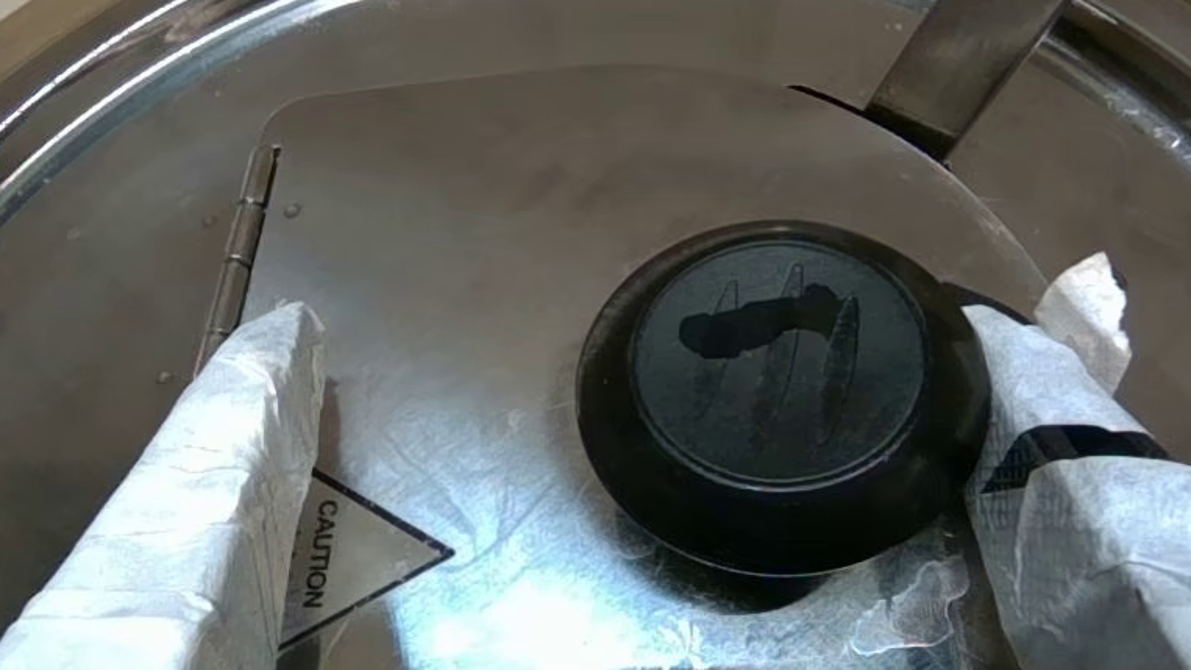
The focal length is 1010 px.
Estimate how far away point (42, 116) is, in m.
0.177
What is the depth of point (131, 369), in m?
0.152
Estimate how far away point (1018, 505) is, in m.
0.097
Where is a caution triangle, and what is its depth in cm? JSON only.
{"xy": [350, 552], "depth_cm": 12.0}
